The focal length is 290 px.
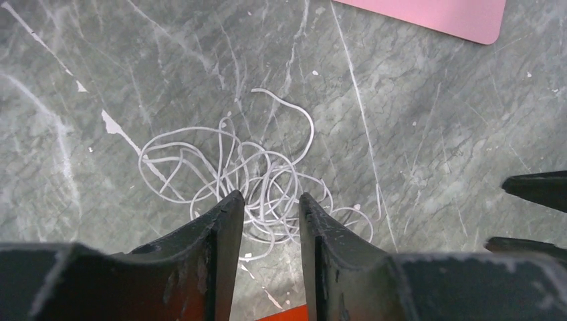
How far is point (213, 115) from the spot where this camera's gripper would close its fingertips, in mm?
127

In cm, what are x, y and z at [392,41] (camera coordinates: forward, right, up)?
(26.6, 10.2, 11.2)

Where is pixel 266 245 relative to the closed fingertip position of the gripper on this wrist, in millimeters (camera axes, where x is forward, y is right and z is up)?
(118, -9, -59)

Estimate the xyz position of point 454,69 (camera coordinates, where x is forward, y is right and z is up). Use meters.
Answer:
(0.278, 0.167, 0.090)

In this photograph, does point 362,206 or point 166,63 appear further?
point 362,206

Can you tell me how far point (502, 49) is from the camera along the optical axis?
28.3cm

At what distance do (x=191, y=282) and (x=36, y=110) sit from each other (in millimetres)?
249

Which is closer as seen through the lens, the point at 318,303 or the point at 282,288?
the point at 318,303

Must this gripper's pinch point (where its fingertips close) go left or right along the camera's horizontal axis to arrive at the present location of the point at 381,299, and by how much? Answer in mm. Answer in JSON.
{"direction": "right", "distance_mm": 20}

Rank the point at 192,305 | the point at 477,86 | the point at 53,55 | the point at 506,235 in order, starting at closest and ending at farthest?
the point at 192,305 → the point at 53,55 → the point at 477,86 → the point at 506,235

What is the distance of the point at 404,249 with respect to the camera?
11.32 inches

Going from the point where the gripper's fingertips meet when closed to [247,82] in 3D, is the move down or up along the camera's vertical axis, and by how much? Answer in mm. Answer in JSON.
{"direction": "up", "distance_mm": 87}

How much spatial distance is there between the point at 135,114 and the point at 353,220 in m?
0.217

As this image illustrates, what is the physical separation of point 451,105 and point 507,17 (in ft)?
0.338

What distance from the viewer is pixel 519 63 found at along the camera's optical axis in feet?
0.943

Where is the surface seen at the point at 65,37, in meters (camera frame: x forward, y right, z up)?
(0.227, -0.173, 0.099)

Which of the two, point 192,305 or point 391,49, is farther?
point 391,49

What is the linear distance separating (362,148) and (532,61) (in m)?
0.200

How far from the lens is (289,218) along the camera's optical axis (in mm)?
267

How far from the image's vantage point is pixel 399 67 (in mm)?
269

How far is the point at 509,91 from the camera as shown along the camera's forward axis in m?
0.289

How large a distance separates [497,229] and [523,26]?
0.208 meters

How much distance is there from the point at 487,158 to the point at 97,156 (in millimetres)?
367

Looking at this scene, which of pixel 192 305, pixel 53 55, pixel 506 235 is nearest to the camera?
pixel 192 305

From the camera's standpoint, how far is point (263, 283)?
0.270 m

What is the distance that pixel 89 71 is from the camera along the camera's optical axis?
0.232m

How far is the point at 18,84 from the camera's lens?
8.87 inches
